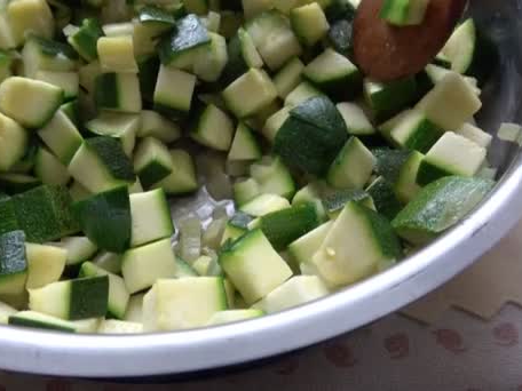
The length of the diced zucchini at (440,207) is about 35 mm.
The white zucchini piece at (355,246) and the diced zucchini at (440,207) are 30 mm apart.
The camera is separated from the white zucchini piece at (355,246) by 379 mm.
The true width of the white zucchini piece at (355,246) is 20 mm.
